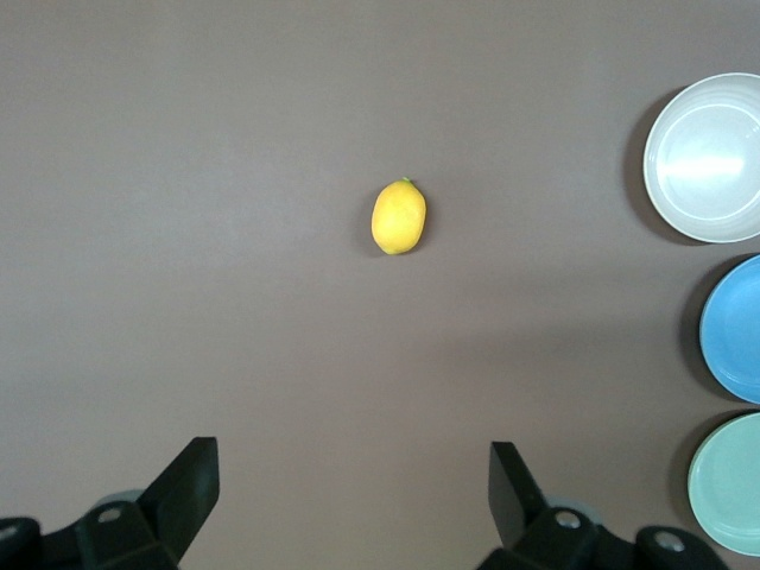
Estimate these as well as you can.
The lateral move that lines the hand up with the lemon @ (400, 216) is 3 cm to the right.
